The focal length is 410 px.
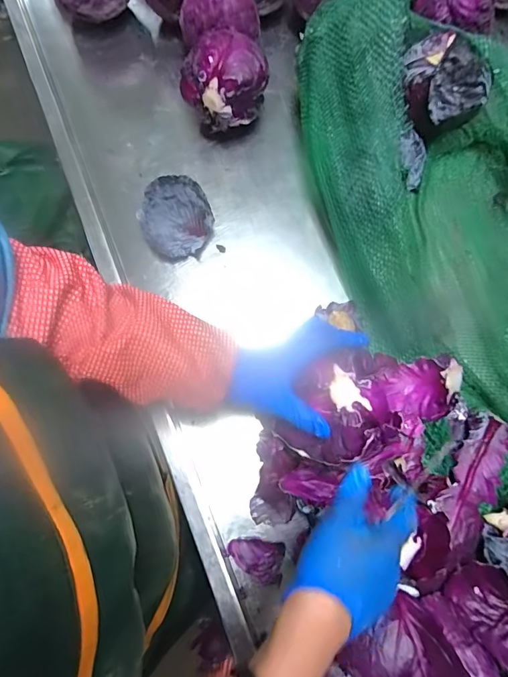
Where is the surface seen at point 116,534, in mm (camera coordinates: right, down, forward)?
(-84, 120, 251)

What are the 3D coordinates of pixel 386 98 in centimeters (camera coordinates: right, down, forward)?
(16.2, -29.4, 50.2)

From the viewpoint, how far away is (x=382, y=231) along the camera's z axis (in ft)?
1.622

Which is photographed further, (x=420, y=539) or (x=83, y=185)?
(x=83, y=185)

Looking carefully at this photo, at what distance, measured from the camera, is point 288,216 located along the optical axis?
1.919 ft

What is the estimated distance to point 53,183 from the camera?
1309 millimetres

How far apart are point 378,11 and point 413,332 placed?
1.229 ft

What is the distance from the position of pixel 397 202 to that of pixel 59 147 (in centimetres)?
45.3

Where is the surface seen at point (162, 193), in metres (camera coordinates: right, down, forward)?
(-0.123, -0.195, 0.552)

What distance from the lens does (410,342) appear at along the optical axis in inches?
20.25

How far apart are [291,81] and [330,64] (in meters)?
0.147

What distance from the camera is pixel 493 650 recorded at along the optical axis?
0.415m

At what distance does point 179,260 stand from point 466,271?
1.294 feet

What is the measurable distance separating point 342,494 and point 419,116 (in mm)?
503

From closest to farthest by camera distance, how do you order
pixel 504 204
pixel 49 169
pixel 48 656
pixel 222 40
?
1. pixel 48 656
2. pixel 222 40
3. pixel 504 204
4. pixel 49 169

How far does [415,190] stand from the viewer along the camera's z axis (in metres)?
0.578

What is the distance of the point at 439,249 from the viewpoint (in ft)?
1.866

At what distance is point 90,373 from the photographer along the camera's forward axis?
13.29 inches

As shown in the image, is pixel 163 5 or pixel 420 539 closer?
pixel 420 539

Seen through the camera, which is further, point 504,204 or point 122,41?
point 122,41

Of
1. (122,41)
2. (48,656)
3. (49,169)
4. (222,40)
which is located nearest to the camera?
(48,656)

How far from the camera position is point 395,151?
50.9 centimetres

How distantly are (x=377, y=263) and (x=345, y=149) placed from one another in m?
0.144
